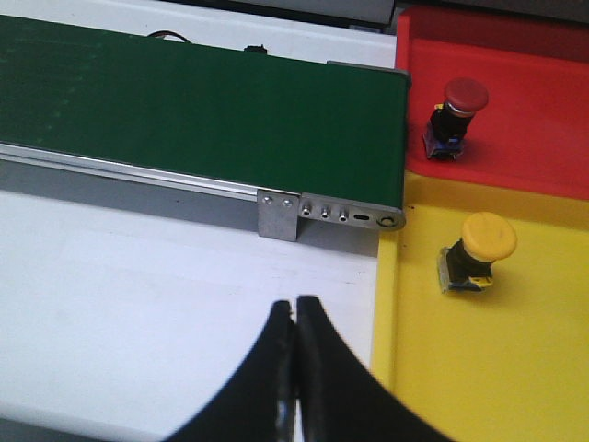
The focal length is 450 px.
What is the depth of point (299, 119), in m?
0.38
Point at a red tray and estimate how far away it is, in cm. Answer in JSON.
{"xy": [526, 140], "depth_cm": 47.1}
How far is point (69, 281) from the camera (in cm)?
37.1
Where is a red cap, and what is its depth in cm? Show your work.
Position in the image: (467, 96)
Opposite edges: (445, 94), (488, 94)
Size in pixels = 488 − 445 = 43 px
True size ≈ 3.6 cm
Distance = focal length × true size / size in pixels = 450 × 3.6 / 43 = 37.7 cm
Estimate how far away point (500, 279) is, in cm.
38.4
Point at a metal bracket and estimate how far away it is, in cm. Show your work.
Position in the image: (277, 206)
Opposite edges: (258, 213), (297, 216)
Size in pixels = √((297 − 258)² + (216 − 213)²) = 39 px
True size ≈ 3.3 cm
Distance = focal length × true size / size in pixels = 450 × 3.3 / 39 = 38.1 cm
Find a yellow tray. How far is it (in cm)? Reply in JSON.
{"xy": [490, 364], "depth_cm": 34.5}
